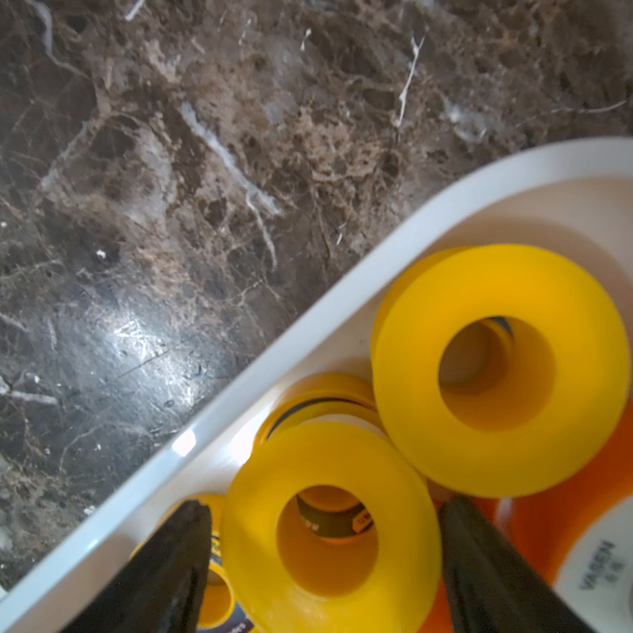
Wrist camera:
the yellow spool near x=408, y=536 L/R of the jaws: right
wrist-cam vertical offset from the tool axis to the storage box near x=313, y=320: up: 6cm
